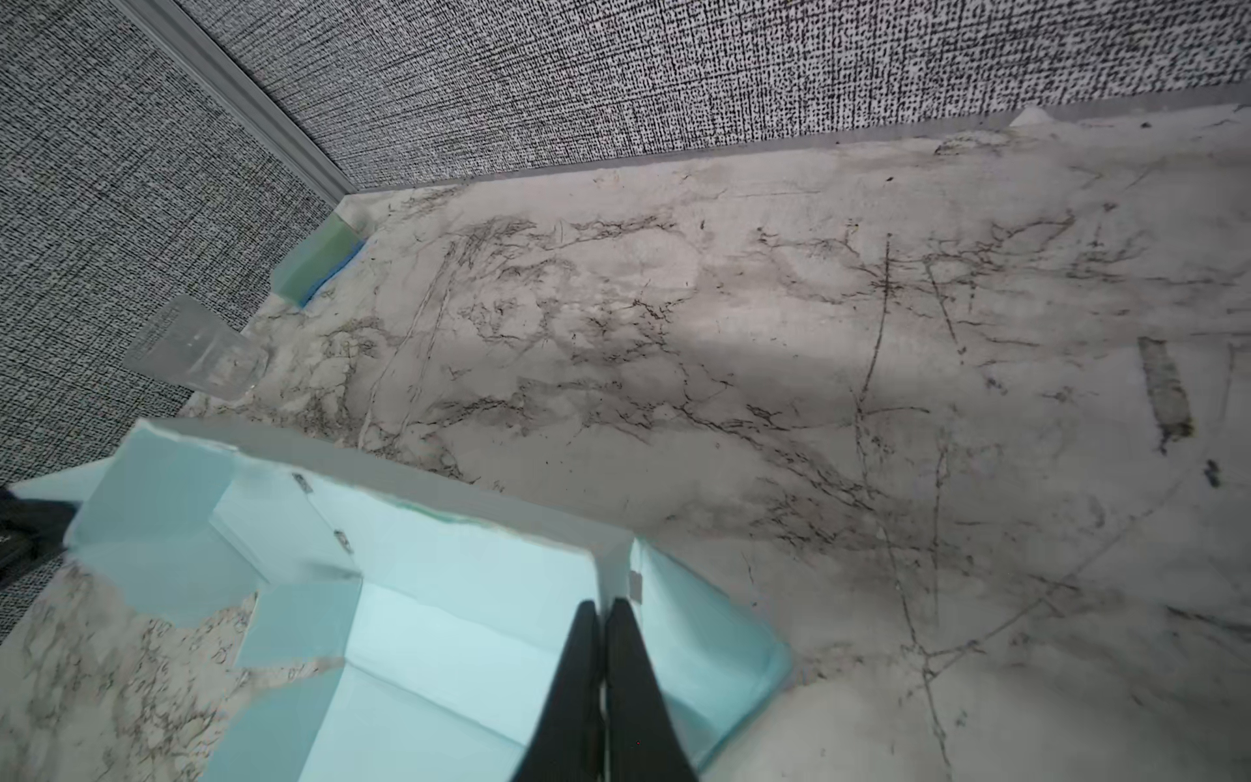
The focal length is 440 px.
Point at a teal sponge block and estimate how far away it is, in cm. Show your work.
Pixel: (323, 253)
Opposite edges: (279, 295), (349, 226)
Span in the image = √((349 - 279)² + (295 - 226)²) = 98 px
Actual span ≈ 11.1 cm
Distance from the camera = focal length × actual span / span in the image = 440 × 11.1 / 98 = 49.8 cm
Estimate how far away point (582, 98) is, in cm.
40.0
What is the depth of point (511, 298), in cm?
36.5
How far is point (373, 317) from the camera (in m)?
0.449
